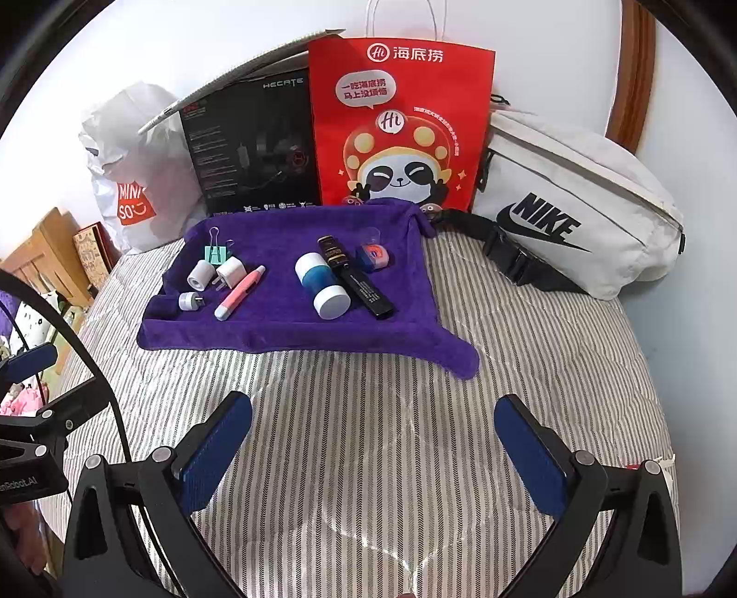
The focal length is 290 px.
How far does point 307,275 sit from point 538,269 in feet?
0.929

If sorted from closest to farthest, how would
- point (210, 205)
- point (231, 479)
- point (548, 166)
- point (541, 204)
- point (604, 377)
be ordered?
point (231, 479) < point (604, 377) < point (548, 166) < point (541, 204) < point (210, 205)

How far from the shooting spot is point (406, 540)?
161mm

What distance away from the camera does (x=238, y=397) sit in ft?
0.315

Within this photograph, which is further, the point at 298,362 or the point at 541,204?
the point at 541,204

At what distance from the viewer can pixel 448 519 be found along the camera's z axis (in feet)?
0.559

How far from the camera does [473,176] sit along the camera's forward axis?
1.199 feet

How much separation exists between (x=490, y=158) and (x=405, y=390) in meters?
0.330

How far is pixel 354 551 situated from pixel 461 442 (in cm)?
13.1

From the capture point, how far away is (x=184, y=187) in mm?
377

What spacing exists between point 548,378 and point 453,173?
29.6 centimetres

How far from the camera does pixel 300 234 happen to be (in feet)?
1.298

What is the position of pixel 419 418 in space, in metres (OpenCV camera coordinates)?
(0.045, 0.105, 0.232)

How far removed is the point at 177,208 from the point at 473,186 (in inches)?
18.96

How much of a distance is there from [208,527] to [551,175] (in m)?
0.535

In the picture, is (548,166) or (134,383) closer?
(134,383)

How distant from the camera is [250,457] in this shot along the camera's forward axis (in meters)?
0.207

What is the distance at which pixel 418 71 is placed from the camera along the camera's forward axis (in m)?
0.263

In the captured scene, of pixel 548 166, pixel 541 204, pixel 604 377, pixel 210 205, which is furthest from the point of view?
pixel 210 205

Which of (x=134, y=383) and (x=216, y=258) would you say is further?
(x=216, y=258)

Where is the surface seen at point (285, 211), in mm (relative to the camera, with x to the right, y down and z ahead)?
(-121, -128, 388)

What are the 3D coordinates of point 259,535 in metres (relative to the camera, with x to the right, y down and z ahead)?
(-0.092, 0.193, 0.160)

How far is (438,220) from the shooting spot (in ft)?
1.267
